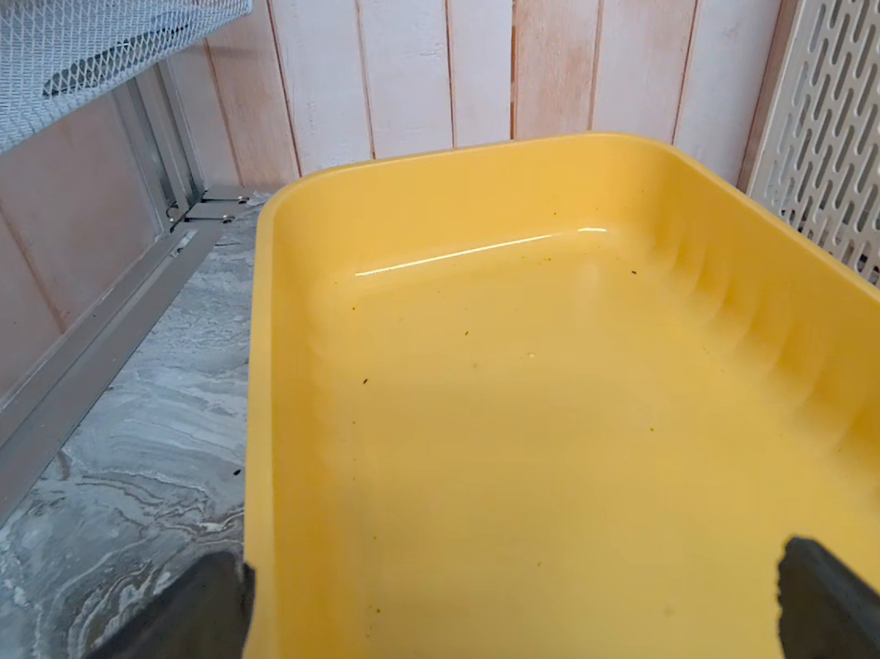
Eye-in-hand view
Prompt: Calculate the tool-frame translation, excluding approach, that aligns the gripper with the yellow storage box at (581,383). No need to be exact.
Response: Right by 0.04 meters, down by 0.09 meters

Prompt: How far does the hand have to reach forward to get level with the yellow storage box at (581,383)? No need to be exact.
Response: 0.16 meters

